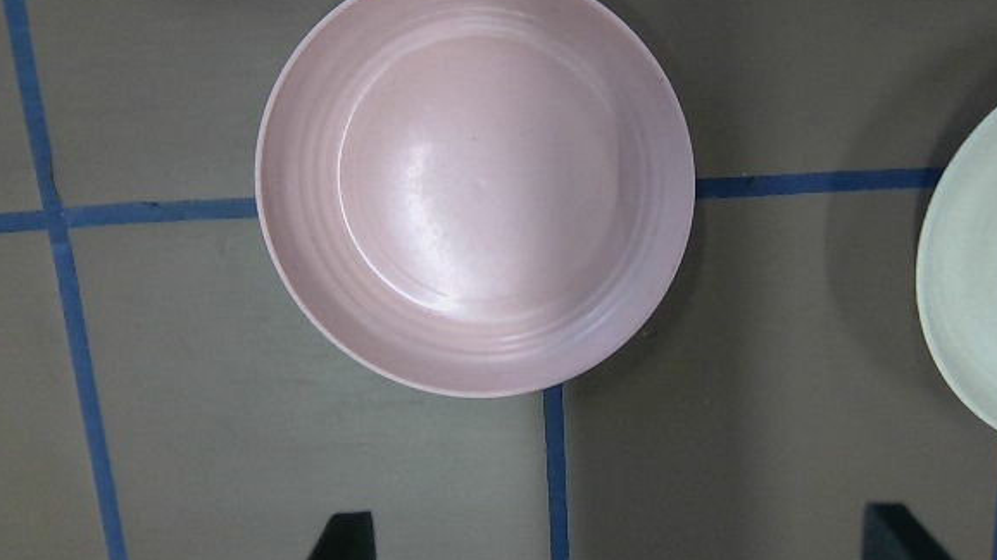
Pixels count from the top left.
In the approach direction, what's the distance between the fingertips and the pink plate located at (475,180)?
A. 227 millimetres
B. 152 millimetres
A
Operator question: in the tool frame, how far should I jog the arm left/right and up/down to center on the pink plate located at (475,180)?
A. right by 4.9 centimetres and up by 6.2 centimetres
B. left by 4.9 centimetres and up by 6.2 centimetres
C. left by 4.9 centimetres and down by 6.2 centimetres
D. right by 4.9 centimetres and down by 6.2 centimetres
B
